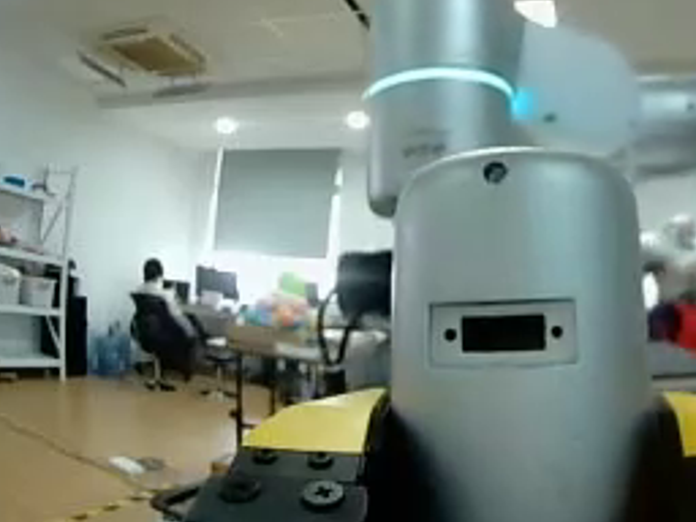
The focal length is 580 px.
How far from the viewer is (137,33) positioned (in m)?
3.815

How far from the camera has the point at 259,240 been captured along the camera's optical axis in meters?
5.653

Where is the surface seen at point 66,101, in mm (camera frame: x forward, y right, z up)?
(4746, -2687, 1253)

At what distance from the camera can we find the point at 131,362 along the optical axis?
5.325 m

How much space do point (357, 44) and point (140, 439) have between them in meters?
2.918

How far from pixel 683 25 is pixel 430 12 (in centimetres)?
344.1

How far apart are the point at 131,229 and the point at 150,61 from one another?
70.24 inches

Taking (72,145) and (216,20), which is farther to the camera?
(72,145)

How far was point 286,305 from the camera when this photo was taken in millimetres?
2369

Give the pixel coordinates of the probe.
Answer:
(515, 406)

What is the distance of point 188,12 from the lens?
345.7cm

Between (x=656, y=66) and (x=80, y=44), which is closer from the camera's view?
(x=656, y=66)

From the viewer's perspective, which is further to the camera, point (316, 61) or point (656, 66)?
point (316, 61)

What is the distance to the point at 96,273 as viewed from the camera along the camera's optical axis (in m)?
5.096

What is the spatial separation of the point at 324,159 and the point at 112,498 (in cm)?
396.5

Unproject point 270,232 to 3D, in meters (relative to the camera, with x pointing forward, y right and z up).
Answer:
(5.624, -0.762, 0.255)

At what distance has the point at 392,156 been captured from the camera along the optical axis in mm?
351

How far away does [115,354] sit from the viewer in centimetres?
519.0
